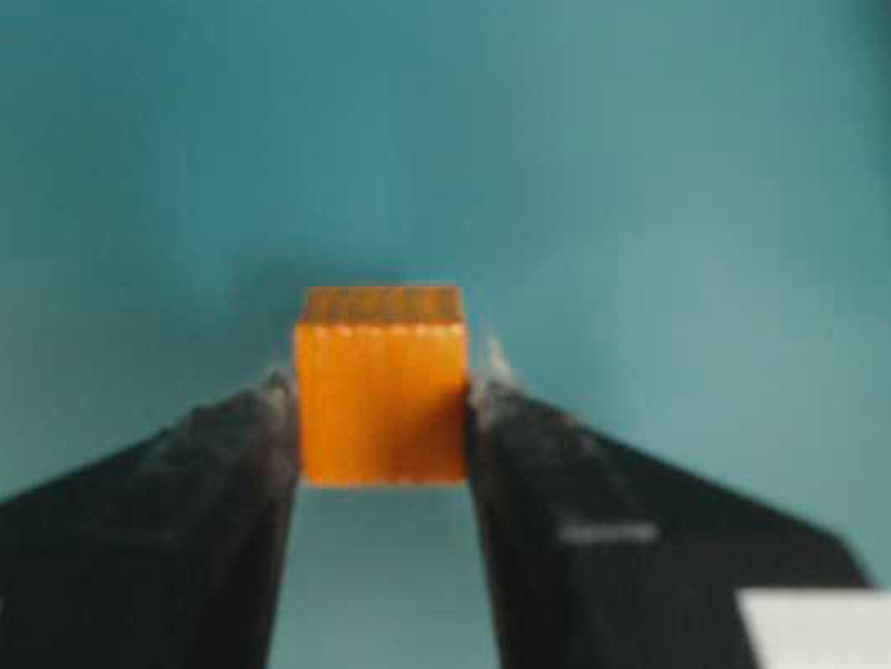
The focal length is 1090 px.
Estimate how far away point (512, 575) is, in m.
0.12
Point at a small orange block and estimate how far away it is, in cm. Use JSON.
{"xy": [381, 381], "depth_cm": 15.1}
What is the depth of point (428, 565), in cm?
23.0
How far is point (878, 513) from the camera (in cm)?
20.6
